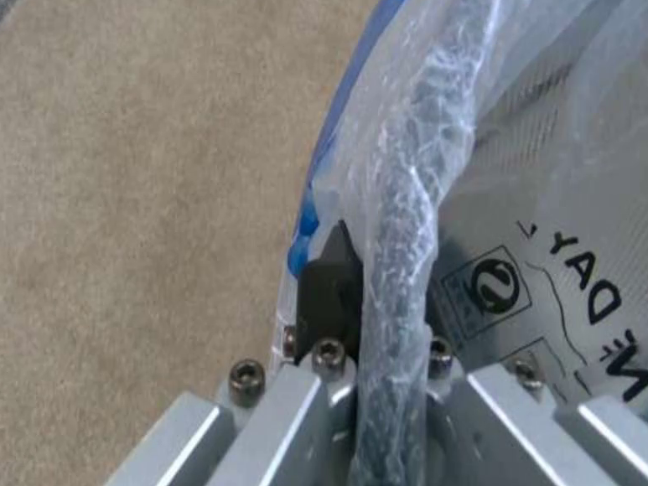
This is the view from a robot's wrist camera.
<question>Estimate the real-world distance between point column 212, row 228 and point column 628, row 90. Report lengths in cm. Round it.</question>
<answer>37</answer>
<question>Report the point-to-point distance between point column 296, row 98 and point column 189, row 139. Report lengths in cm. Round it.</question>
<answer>14</answer>
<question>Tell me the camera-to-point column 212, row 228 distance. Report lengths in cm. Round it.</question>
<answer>44</answer>
